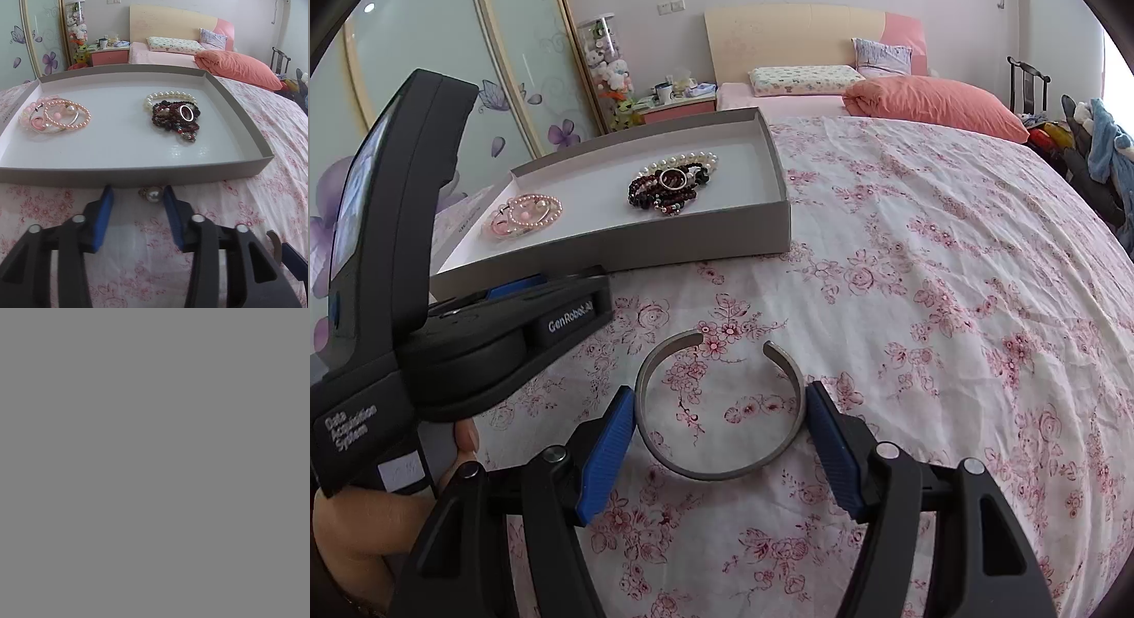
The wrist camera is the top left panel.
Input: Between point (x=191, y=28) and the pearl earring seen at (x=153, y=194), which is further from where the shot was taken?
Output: Point (x=191, y=28) is further away.
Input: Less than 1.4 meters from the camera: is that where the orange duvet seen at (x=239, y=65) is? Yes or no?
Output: yes
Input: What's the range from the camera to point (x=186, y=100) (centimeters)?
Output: 21.9 centimeters.
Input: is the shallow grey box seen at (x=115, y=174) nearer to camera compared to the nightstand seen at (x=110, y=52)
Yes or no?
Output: yes
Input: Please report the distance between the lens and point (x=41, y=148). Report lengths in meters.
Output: Roughly 0.145 meters from the viewpoint.
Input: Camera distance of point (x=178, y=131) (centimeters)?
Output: Approximately 17.0 centimeters.
